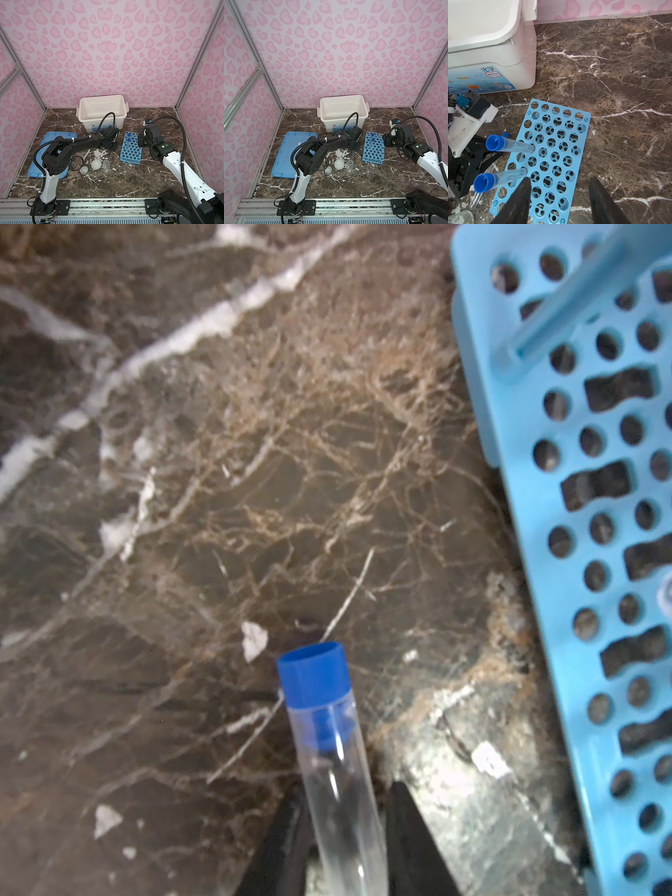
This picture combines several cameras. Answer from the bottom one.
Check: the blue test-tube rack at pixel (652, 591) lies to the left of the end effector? No.
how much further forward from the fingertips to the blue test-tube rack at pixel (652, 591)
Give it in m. 0.024 metres.
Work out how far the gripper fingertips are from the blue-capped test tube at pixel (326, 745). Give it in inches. 0.7 inches.
